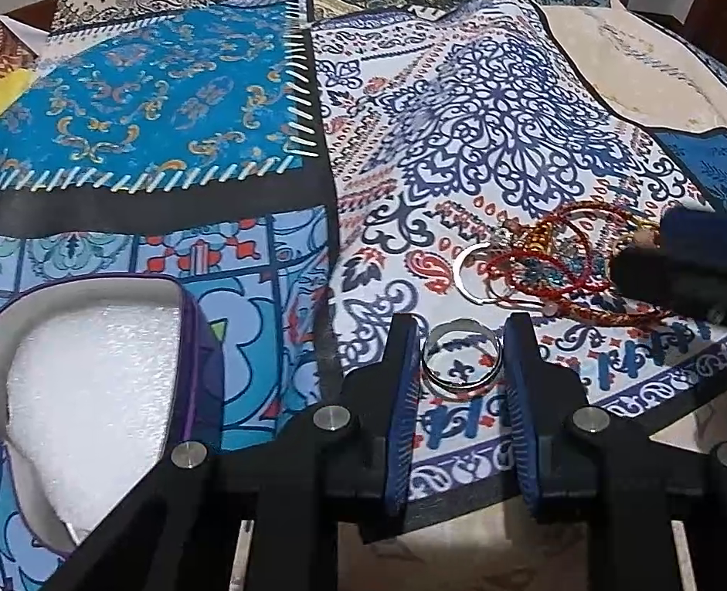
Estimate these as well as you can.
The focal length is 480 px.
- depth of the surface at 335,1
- The surface at 335,1 sits 37.4 cm from the camera.
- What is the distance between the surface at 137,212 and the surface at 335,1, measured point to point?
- A straight line from the surface at 137,212 to the surface at 335,1 would be 28.9 cm long.
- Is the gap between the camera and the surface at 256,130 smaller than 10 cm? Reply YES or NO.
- NO
